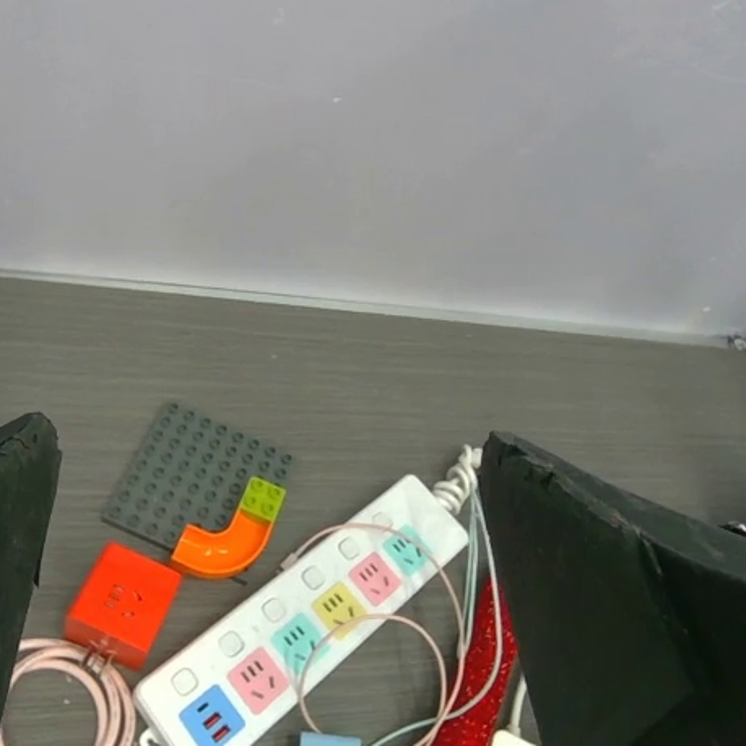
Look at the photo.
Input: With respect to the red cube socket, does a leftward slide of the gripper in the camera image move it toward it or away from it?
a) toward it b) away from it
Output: a
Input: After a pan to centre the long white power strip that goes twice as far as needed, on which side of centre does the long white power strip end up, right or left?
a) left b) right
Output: b
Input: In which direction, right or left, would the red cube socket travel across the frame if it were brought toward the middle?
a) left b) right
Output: b
